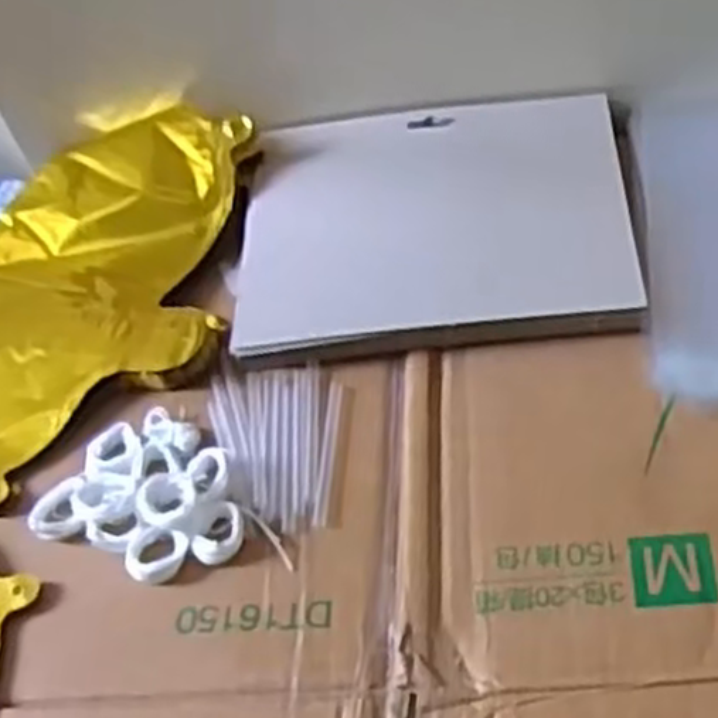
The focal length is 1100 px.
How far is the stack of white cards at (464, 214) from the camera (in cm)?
55.3
